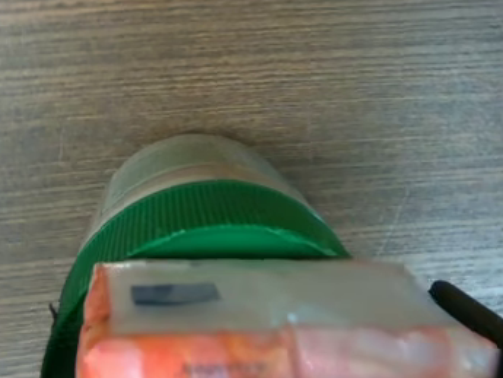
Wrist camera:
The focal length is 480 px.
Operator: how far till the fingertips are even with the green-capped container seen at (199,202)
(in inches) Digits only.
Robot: 0.2
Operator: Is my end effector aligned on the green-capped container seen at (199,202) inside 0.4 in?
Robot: No
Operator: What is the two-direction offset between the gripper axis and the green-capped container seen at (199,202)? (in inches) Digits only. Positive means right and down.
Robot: (-0.1, -0.9)
